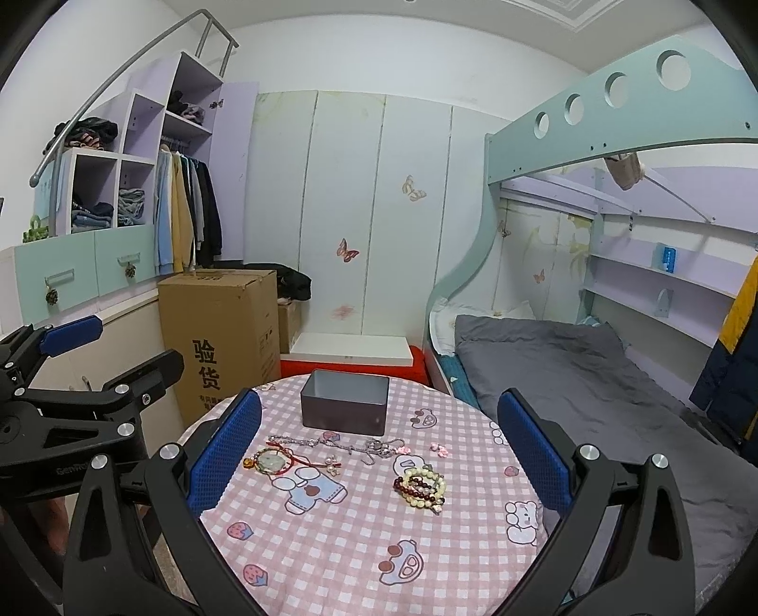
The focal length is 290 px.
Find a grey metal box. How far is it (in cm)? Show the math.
Pixel: (345, 402)
Edge pixels: (300, 398), (387, 407)
Span in the image = sqrt((387 - 300)^2 + (407 - 398)^2) = 87 px
Actual span: about 14.1 cm
Depth = focal length * actual span / span in the image = 290 * 14.1 / 87 = 47.0 cm
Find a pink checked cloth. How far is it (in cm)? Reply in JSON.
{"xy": [359, 530], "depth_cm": 27.6}
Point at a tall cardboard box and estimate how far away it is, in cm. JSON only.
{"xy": [220, 340], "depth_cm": 98.5}
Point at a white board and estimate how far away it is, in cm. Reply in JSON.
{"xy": [351, 355], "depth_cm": 148.2}
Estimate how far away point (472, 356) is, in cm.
125.7
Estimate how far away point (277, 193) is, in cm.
151.3
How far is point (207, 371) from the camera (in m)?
1.022
